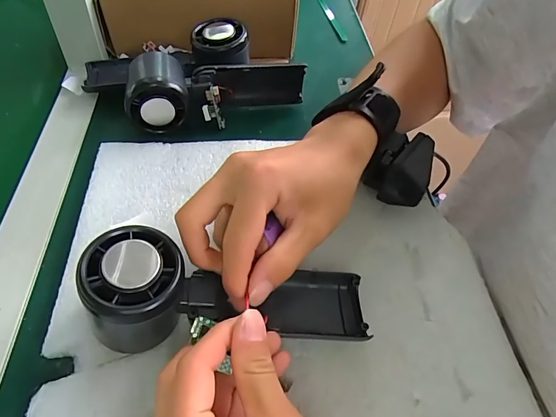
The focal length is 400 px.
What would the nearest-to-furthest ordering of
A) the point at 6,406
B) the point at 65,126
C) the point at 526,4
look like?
the point at 6,406, the point at 526,4, the point at 65,126

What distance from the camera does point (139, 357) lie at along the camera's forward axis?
229mm

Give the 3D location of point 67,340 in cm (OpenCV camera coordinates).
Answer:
(-12.8, 7.9, 23.1)

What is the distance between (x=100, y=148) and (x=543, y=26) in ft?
1.110

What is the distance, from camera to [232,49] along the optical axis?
355mm

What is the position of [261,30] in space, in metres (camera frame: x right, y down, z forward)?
(-0.018, -0.185, 0.402)

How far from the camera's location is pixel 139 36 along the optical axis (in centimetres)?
39.1

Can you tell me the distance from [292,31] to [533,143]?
9.48 inches

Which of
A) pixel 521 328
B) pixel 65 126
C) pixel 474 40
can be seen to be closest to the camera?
pixel 521 328

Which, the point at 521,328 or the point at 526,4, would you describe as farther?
the point at 526,4

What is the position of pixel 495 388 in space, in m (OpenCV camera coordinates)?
(0.120, 0.100, 0.240)

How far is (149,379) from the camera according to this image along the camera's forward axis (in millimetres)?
224

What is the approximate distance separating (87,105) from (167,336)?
25.6 cm

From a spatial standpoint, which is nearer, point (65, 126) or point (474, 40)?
point (474, 40)

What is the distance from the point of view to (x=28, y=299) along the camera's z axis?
0.254 metres

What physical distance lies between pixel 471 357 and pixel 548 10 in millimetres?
226

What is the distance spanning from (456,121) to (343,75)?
0.406ft

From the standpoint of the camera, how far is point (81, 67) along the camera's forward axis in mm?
400

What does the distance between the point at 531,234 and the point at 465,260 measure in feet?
0.155

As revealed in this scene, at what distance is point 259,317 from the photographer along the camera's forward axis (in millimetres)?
197

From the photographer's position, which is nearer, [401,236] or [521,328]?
[521,328]

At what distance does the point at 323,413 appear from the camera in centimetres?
22.7

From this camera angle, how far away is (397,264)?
0.286 meters
